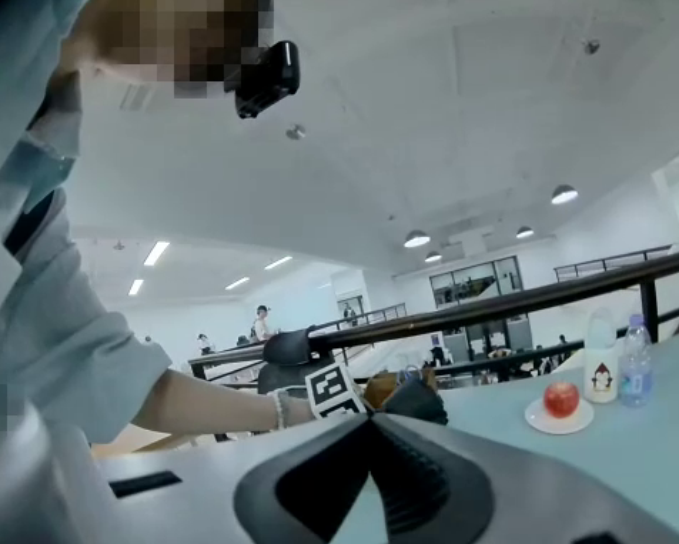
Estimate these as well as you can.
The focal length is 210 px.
more distant of the spot at (445, 179) / the spot at (515, 399) = spot at (445, 179)
nearest to cam (the spot at (221, 150)|the spot at (478, 147)) = spot at (221, 150)
the spot at (548, 157) z-depth (m) = 3.17
depth at the spot at (176, 343) (m) = 5.41
the spot at (387, 177) depth (m) = 4.07
the spot at (445, 179) → the spot at (221, 150) length (m) = 4.14
